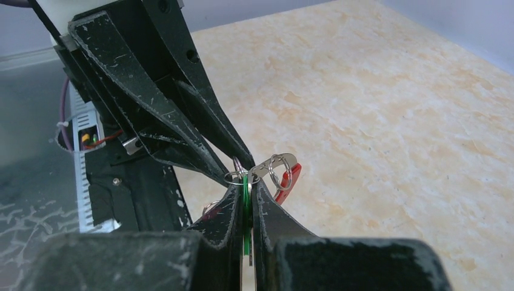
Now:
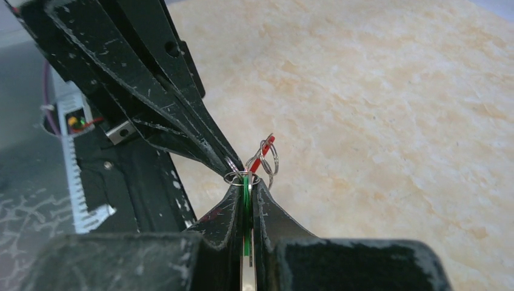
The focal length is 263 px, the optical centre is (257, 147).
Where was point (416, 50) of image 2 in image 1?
[410, 88]
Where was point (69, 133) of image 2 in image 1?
[81, 149]
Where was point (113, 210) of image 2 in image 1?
[118, 225]
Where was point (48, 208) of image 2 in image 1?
[56, 220]
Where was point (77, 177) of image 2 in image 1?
[86, 191]
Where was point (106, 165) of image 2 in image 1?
[115, 181]
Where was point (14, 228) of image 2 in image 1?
[21, 238]
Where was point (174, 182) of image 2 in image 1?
[178, 201]
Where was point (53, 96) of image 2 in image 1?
[69, 114]
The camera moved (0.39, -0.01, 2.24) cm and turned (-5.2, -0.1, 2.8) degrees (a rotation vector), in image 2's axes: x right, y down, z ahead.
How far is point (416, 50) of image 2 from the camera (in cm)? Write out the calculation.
In image 1: (410, 88)
Lens distortion: small
With the camera's turn undone = (410, 88) rotated by (5.2, 0.1, -2.8) degrees = (411, 55)
Parallax in x = 411 − 416 = -5 px, too small to triangulate
Depth ≈ 48.1 cm
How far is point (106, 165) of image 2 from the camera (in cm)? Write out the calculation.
In image 1: (115, 181)
Lens distortion: small
With the camera's turn undone = (115, 181) rotated by (5.2, 0.1, -2.8) degrees = (118, 164)
Parallax in x = 118 − 106 = 12 px
Pixels from centre = 118 − 257 = -139 px
Depth = (focal length × move right − pixels from centre × move ahead) / parallax = (263 × 0.39 − (-139) × 2.24) / 12 = (102.57 − (-311.36)) / 12 = 413.93 / 12 = 34.5 cm
